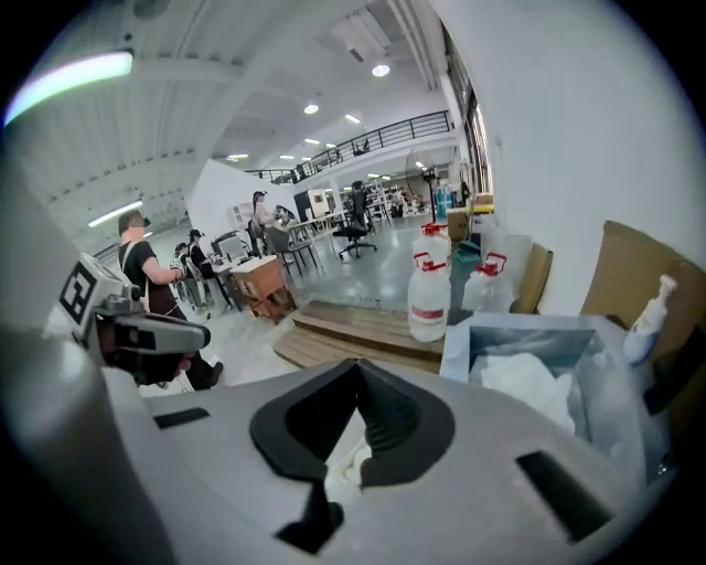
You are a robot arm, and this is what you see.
> As seen in the photo, which lies farther from the camera: the spot at 412,302 or the spot at 459,236?
The spot at 459,236
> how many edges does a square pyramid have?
Eight edges
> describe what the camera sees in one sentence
A fisheye view past a gray and black gripper into a big white workspace, with people around desks, a few wooden steps, and clear plastic jugs with red lids near an open bin.
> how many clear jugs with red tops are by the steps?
There are three jugs with red tops.
> What's the camera's distance to the spot at 456,265 in centimeters?
177 cm
> Please tell me the depth of the spot at 488,234 as seen from the camera. Measure in centimeters.
126 cm
> Looking at this photo, what's the depth of the point located at 496,331 in centimeters?
30 cm
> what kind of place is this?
A large open indoor workspace
